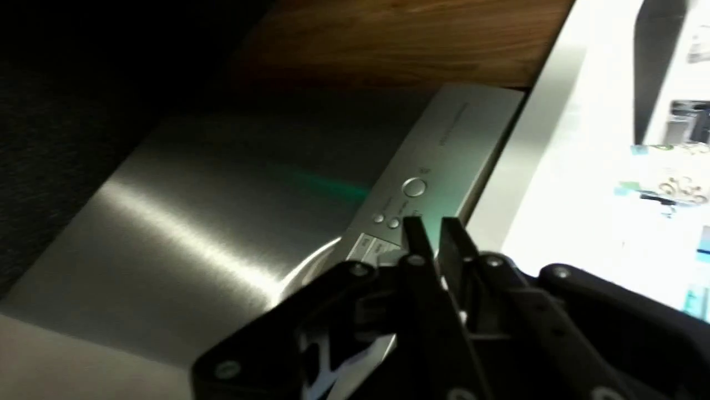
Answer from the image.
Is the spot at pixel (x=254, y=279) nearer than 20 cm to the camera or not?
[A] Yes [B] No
B
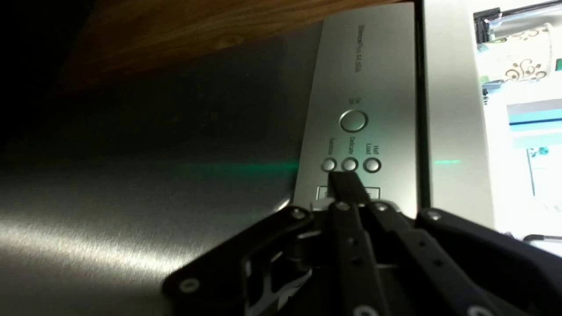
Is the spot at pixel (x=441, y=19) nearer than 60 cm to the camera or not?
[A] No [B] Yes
B
